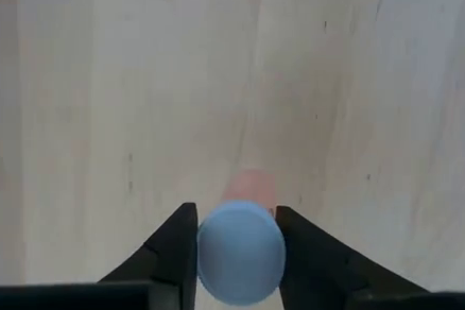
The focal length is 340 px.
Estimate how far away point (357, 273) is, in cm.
6.5
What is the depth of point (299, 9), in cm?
17.4
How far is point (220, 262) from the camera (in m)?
0.09
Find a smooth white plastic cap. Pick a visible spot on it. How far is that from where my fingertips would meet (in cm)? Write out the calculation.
Where the fingertips would meet: pixel (242, 224), depth ≈ 11.0 cm
Smooth white plastic cap: pixel (241, 252), depth ≈ 8.9 cm
Forward = object depth - fingertip depth = 8.9 - 11.0 = -2.1 cm
Right of the fingertips ≈ -0.2 cm
Down from the fingertips ≈ 0.4 cm
Distance = sqrt(forward^2 + right^2 + down^2) = sqrt((-2.1)^2 + (-0.2)^2 + 0.4^2) = 2.1 cm
